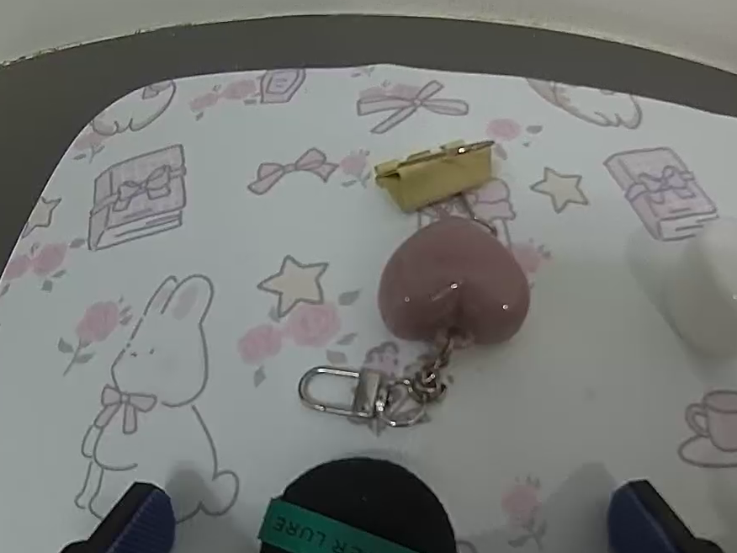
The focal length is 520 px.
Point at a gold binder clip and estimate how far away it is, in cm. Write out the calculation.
Location: (437, 172)
Endpoints: (431, 149), (446, 201)
Apparent span = √((446 - 431)² + (201 - 149)²) = 54 px
Physical span ≈ 1.6 cm
Depth = focal length × physical span / apparent span = 520 × 1.6 / 54 = 15.4 cm
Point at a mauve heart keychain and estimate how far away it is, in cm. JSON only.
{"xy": [453, 289], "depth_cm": 11.5}
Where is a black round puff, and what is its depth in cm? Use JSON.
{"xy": [357, 551], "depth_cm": 9.2}
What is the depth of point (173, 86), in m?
0.183
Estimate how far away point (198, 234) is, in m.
0.145
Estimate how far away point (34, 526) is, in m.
0.104
